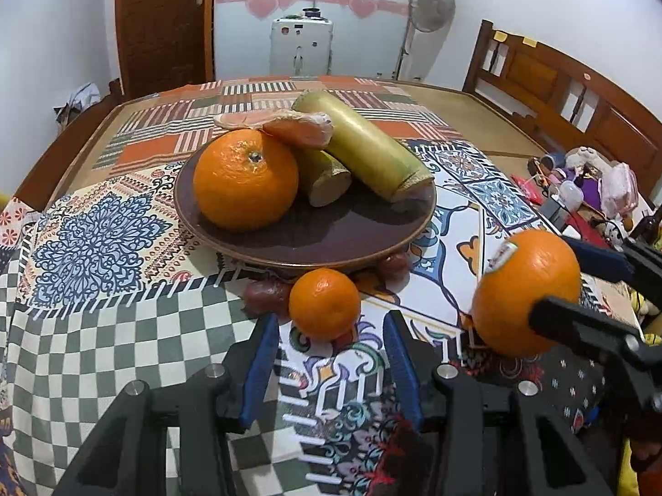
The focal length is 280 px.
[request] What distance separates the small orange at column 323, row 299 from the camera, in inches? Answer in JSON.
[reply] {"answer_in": 4.7}
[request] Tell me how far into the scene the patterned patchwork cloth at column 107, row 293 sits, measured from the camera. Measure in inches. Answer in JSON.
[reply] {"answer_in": 5.4}
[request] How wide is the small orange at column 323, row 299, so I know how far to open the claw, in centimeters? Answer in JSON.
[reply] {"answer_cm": 3.2}
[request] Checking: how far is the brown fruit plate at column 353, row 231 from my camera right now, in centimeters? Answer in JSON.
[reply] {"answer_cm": 17.8}
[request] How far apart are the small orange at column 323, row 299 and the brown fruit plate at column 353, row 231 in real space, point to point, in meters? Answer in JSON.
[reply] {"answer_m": 0.069}
